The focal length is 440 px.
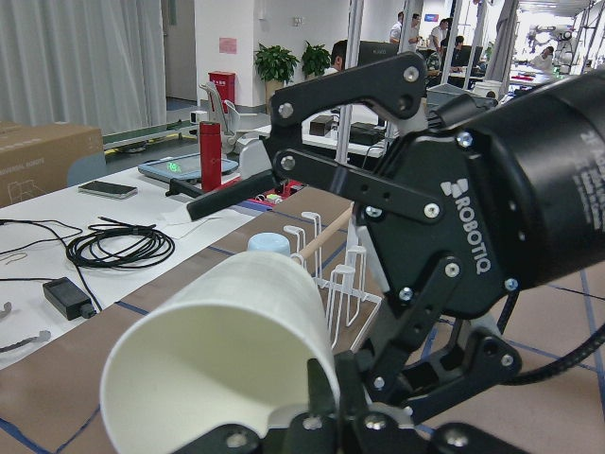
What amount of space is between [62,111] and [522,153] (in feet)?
13.707

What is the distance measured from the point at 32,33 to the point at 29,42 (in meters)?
0.071

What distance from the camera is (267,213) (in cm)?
109.0

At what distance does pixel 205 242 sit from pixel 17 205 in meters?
0.569

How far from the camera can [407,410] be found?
0.616 feet

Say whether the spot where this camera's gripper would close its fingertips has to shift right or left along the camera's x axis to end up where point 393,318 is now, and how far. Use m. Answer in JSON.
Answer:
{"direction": "right", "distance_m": 0.026}

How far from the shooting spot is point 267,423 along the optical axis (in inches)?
6.53

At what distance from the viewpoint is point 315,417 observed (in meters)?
0.115

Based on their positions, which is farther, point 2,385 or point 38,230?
point 38,230

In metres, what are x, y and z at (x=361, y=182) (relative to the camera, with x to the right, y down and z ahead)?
(0.021, -0.017, 0.164)

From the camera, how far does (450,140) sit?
168 mm

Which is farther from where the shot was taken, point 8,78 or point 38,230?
point 8,78

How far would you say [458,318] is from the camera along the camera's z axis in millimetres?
184

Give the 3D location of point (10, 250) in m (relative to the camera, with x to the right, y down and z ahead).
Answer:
(-0.665, 0.048, 0.988)

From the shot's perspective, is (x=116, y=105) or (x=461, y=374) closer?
(x=461, y=374)

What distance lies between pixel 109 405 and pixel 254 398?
65 mm

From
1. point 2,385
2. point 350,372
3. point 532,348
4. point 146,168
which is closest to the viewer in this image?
point 350,372

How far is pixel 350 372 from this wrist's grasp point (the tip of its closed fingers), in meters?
0.018

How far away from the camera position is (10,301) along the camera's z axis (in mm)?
818

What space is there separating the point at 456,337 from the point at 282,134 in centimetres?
11.8

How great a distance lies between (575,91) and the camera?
0.162 m

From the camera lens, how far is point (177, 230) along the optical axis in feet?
3.735

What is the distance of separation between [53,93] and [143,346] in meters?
4.070

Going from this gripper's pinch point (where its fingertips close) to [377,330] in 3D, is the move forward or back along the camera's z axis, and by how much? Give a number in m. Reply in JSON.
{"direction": "forward", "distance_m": 0.037}

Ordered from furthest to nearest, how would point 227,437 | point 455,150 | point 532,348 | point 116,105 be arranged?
1. point 116,105
2. point 532,348
3. point 455,150
4. point 227,437

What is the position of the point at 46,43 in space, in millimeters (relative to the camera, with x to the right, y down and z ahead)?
(-2012, -1449, 3402)

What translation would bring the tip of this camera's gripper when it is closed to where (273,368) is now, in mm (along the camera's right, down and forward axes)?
(-27, 8, 47)
